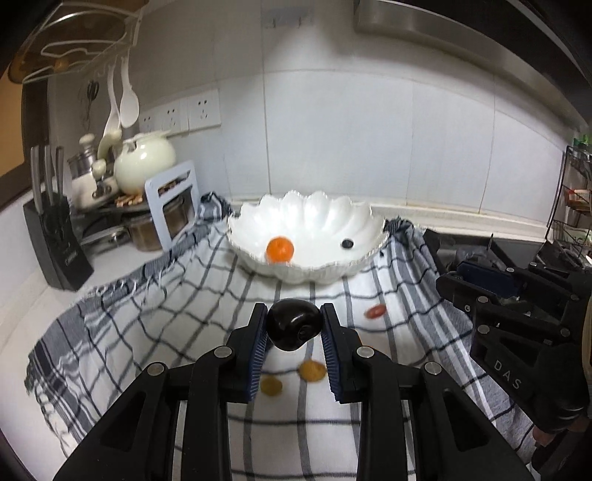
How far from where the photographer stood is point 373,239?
39.3 centimetres

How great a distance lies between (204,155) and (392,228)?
471 mm

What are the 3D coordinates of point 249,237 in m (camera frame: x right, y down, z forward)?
(-0.082, -0.026, 0.425)

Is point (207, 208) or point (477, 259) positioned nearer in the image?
point (477, 259)

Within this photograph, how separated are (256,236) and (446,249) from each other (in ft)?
1.202

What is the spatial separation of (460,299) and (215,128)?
55.5 centimetres

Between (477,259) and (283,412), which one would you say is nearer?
(283,412)

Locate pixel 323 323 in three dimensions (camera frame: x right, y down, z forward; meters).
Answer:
(0.015, 0.035, 0.107)

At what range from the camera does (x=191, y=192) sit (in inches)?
19.77

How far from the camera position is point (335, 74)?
36.9 centimetres

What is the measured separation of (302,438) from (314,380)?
0.216ft

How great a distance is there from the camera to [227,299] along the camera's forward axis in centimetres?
33.0

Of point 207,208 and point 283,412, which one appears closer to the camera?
point 283,412

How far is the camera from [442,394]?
0.155 ft

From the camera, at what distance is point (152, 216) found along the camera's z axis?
36.8cm

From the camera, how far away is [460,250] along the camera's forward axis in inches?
12.87

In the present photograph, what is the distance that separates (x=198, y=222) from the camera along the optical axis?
0.499 metres

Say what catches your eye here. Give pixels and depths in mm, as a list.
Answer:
- tiny dark berry (347,243): 418 mm
- orange round fruit (280,249): 372 mm
- dark grid check (185,315): 299 mm
